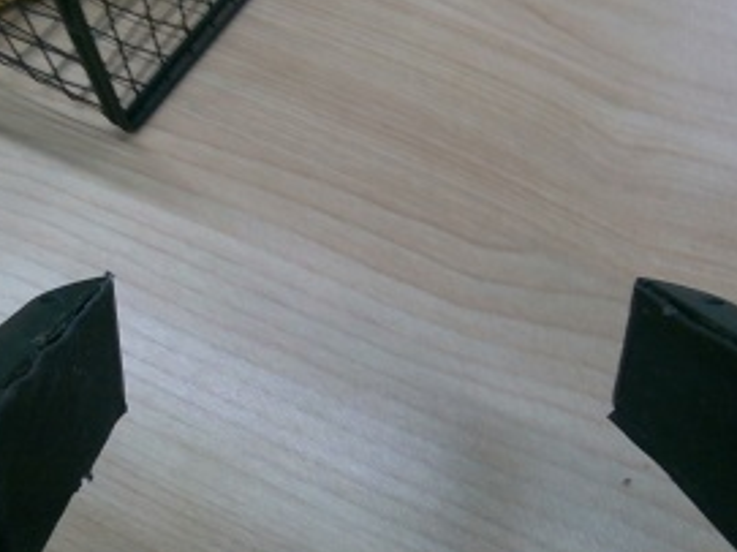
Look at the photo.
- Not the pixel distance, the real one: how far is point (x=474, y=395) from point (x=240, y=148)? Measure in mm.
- I get 93 millimeters.
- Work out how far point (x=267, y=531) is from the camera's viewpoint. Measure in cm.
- Looks like 12.4 centimeters.
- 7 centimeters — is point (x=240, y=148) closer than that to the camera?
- no
